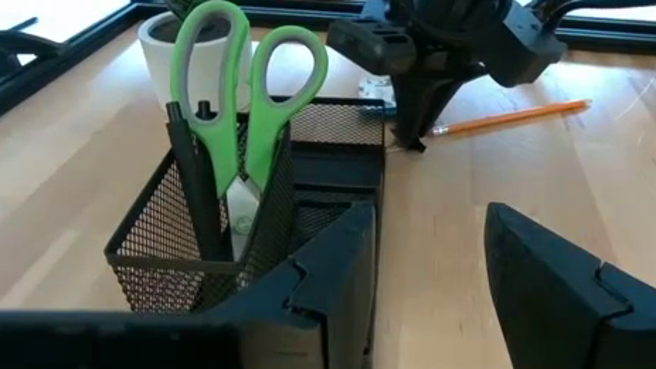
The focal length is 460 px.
To pass between the orange pencil near <560, 107> and the green-handled scissors near <269, 112> without going around either, which side of the orange pencil near <560, 107> should the fingers skim past, right or left?
A. right
B. left
Answer: B
If the image were rotated 180 degrees, which side of the green-handled scissors near <269, 112> would the orange pencil near <560, 107> be on, left or right?
A. right
B. left
Answer: B
Moving straight from the camera at a steady speed, which of the orange pencil near <560, 107> or the green-handled scissors near <269, 112> would be reached sooner?
A. the green-handled scissors
B. the orange pencil
Answer: A
A robot reported the green-handled scissors near <269, 112> as the more distant object compared with the orange pencil near <560, 107>. Was that report accurate?
A. no
B. yes
Answer: A
